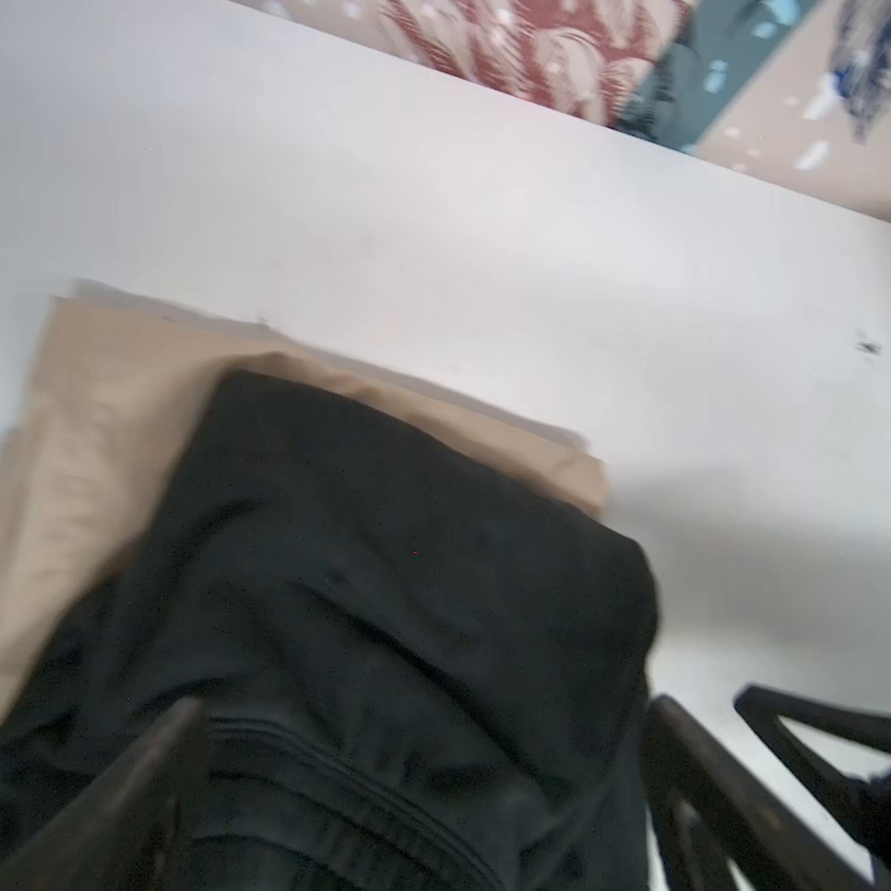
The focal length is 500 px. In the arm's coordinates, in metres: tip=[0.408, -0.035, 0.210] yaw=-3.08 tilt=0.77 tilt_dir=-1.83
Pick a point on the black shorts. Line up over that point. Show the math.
Black shorts: pixel (366, 578)
Where the gripper would land: (328, 642)
Gap right in the image ≈ 0.016 m
Gap up in the image ≈ 0.025 m
Image right, in the arm's axes = (cos(yaw), sin(yaw)) = (cos(-3.08), sin(-3.08)) = (-0.998, -0.062)
Image up, in the arm's axes = (-sin(yaw), cos(yaw)) = (0.062, -0.998)
Move = gap right * image right + gap up * image up = 0.016 * (-0.998, -0.062) + 0.025 * (0.062, -0.998) = (-0.014, -0.026) m
Target = tip + move = (0.408, -0.035) + (-0.014, -0.026) = (0.394, -0.061) m
Distance to move = sqrt((-0.014)^2 + (-0.026)^2) = 0.030 m
Already lined up (within 0.02 m)? 0.030 >= 0.02, so no
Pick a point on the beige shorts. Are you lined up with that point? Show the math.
Beige shorts: pixel (80, 462)
Where the gripper would land: (328, 642)
Gap right in the image ≈ -0.111 m
Gap up in the image ≈ 0.073 m
Image right, in the arm's axes = (cos(yaw), sin(yaw)) = (cos(-3.08), sin(-3.08)) = (-0.998, -0.062)
Image up, in the arm's axes = (-sin(yaw), cos(yaw)) = (0.062, -0.998)
Move = gap right * image right + gap up * image up = -0.111 * (-0.998, -0.062) + 0.073 * (0.062, -0.998) = (0.115, -0.066) m
Target = tip + move = (0.408, -0.035) + (0.115, -0.066) = (0.523, -0.101) m
Distance to move = sqrt(0.115^2 + (-0.066)^2) = 0.133 m
Lined up (within 0.02 m)? 0.133 >= 0.02, so no
